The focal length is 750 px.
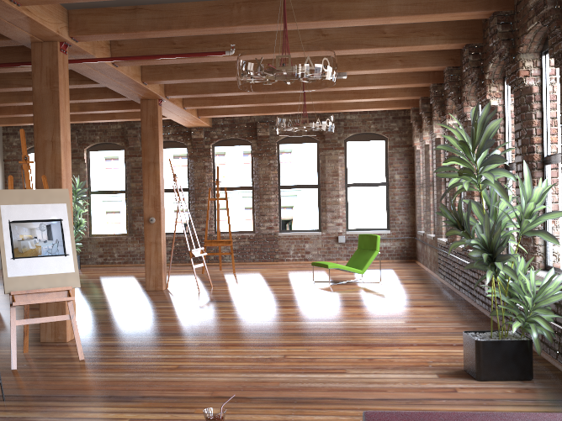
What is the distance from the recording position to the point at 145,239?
1188cm

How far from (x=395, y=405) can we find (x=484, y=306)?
14.3ft

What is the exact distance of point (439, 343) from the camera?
7.19m

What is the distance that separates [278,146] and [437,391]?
460 inches

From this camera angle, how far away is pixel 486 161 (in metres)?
5.59

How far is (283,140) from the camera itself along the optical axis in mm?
16708

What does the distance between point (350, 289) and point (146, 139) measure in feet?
13.1

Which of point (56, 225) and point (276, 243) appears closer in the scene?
point (56, 225)

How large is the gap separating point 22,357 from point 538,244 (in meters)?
4.89

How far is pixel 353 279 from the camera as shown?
13033 millimetres

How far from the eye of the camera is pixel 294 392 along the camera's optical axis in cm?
541

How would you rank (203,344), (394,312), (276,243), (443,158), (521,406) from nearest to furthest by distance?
(521,406), (203,344), (394,312), (443,158), (276,243)

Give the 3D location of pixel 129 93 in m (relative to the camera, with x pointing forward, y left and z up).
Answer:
(11.17, 2.29, 1.77)

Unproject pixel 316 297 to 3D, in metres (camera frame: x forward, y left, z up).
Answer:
(10.66, -0.50, -1.25)

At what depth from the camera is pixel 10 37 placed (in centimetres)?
720

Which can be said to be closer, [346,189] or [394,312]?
[394,312]

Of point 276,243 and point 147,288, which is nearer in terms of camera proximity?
point 147,288

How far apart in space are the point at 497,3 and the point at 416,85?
451 centimetres

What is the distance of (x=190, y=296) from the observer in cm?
1111

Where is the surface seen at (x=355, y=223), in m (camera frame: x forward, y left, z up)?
(16.64, -1.64, -0.30)

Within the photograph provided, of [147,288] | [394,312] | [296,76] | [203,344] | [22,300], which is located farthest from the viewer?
[147,288]

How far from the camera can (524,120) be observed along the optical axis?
23.4ft

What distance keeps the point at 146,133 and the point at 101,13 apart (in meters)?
4.52
